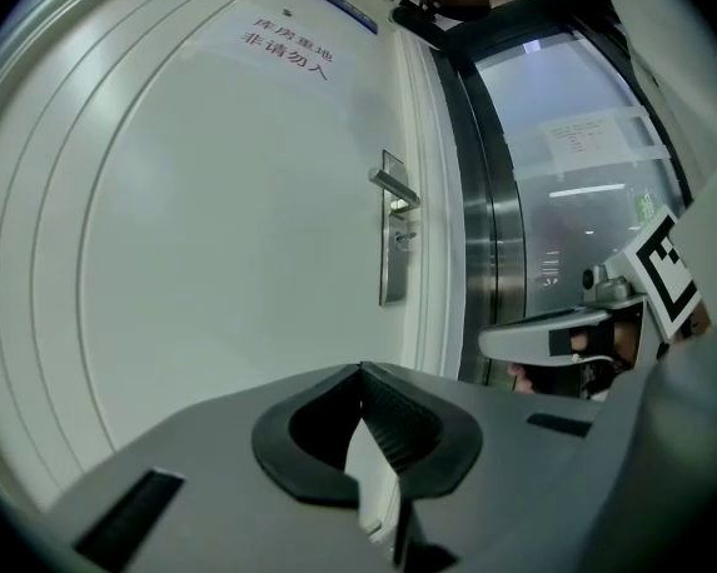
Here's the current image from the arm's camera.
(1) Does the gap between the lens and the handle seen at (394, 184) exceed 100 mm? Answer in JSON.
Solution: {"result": true}
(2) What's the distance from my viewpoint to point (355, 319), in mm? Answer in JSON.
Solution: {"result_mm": 315}
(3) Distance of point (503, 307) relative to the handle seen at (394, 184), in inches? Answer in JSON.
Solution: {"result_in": 23.6}
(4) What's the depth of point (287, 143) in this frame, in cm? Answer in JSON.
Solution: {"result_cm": 22.1}
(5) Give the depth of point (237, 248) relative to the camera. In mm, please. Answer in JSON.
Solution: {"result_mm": 196}
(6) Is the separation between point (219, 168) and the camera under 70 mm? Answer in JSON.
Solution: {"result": false}
